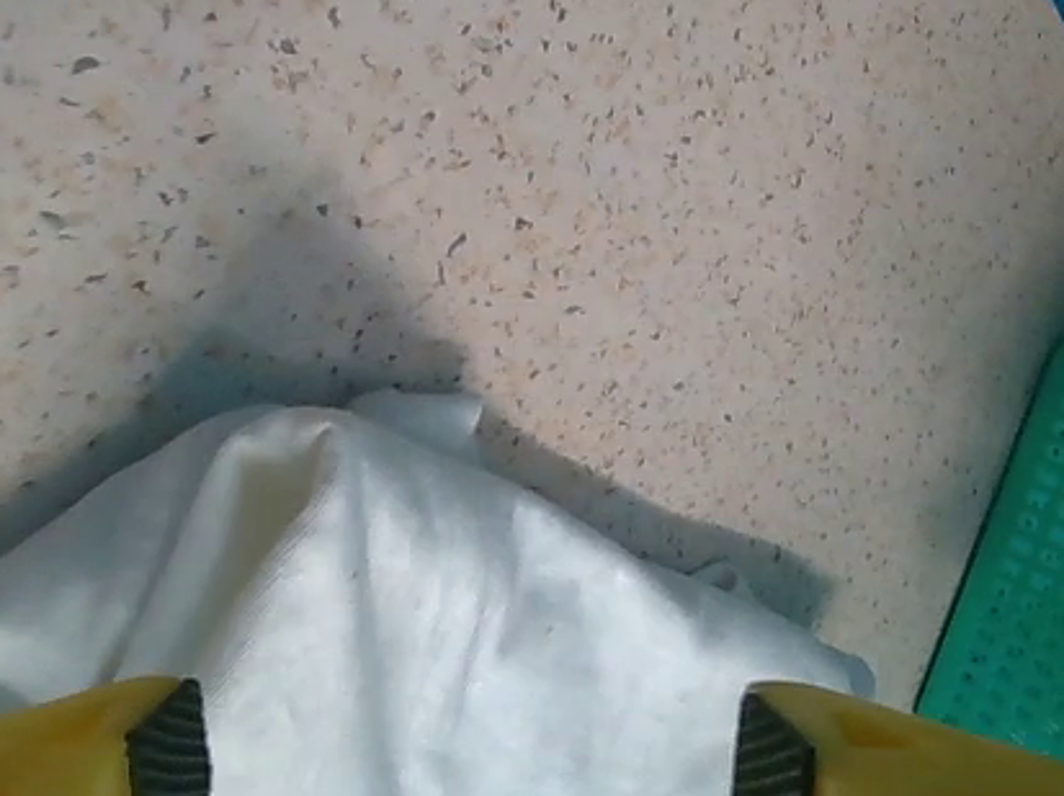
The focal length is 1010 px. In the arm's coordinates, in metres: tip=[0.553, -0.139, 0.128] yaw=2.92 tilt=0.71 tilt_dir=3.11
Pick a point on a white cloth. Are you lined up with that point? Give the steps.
White cloth: at (470, 712)
Where the gripper would land if lowered straight down: (57, 393)
Error right in the picture ≈ 0.075 m
Error up in the picture ≈ -0.093 m
Picture right, in the arm's axes = (cos(yaw), sin(yaw)) = (cos(2.92), sin(2.92)) = (-0.976, 0.220)
Picture up, in the arm's axes = (-sin(yaw), cos(yaw)) = (-0.220, -0.976)
Move = error right * picture right + error up * picture up = 0.075 * (-0.976, 0.220) + (-0.093) * (-0.220, -0.976) = (-0.053, 0.107) m
Goal = tip + move = (0.553, -0.139) + (-0.053, 0.107) = (0.500, -0.032) m
Distance to move = sqrt((-0.053)^2 + 0.107^2) = 0.119 m
Lined up (within 0.02 m)? 0.119 >= 0.02, so no
